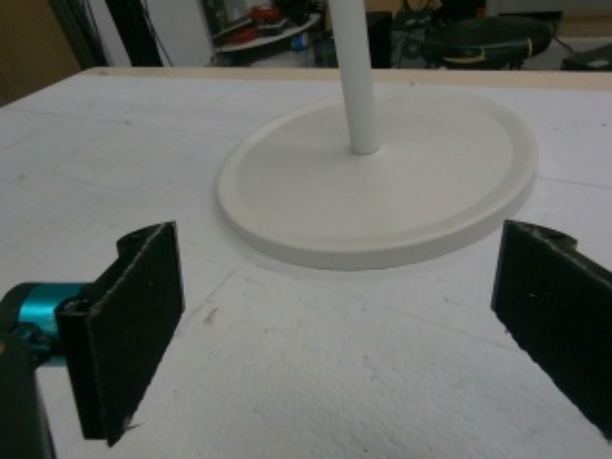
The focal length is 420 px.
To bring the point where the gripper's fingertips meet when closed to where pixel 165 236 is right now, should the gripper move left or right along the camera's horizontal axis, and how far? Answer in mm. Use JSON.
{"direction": "left", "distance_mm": 37}

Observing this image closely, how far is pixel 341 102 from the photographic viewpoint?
355 millimetres

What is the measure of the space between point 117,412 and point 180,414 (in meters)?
0.10

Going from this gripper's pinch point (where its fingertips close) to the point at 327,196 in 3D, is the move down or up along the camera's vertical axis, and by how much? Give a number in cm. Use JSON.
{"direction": "up", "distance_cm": 2.6}

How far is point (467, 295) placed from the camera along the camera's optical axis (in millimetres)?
184

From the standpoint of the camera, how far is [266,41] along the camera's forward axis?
226.8 centimetres

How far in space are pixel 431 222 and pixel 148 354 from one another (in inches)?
6.35

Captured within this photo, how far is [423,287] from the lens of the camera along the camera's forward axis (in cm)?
19.2

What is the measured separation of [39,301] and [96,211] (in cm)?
26.3

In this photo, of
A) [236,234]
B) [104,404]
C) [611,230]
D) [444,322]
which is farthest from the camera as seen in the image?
[236,234]

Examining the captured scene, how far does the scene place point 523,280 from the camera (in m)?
0.09

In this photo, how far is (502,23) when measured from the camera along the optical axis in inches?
43.06

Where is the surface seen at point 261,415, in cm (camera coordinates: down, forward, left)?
(7.1, 15.7, 1.7)

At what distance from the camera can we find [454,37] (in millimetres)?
1086

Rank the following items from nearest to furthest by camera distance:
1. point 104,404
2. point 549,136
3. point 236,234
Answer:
point 104,404 → point 236,234 → point 549,136

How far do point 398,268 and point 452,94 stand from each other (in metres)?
0.18

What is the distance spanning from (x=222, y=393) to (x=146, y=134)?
12.57 inches

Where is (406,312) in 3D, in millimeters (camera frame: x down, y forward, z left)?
(36, 183, -44)

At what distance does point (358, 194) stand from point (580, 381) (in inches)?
6.82

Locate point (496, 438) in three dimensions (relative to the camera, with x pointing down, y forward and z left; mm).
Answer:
(68, 136, -62)

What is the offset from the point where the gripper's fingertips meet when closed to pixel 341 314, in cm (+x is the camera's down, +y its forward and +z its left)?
(3.2, 7.6, -1.0)

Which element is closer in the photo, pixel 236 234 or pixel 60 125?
pixel 236 234

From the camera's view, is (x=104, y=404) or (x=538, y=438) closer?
(x=104, y=404)

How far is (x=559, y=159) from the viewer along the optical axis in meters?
0.25

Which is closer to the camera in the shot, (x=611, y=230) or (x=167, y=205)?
(x=611, y=230)

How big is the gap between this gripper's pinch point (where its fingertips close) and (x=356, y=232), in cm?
10.4

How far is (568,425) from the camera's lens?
0.14m
